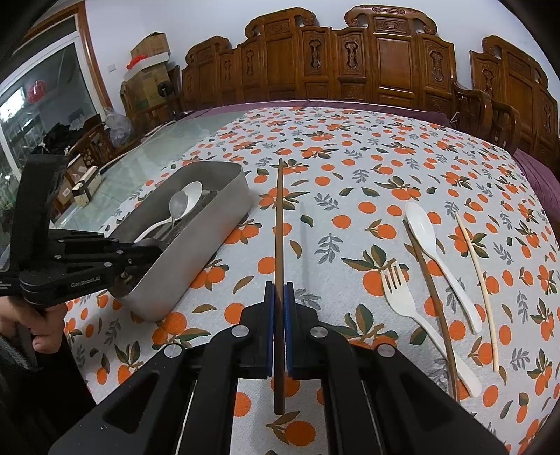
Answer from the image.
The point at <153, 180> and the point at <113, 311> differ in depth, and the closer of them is the point at <113, 311>.
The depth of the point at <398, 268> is 0.178 m.
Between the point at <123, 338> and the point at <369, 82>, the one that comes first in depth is the point at <123, 338>.
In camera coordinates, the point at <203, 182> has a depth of 0.308 m.
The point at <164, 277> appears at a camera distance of 0.176 m.
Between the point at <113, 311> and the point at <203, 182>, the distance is 0.225 m.
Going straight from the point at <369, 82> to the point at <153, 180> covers 1.143 m.
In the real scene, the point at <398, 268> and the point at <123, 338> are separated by 0.295 m, point to point.
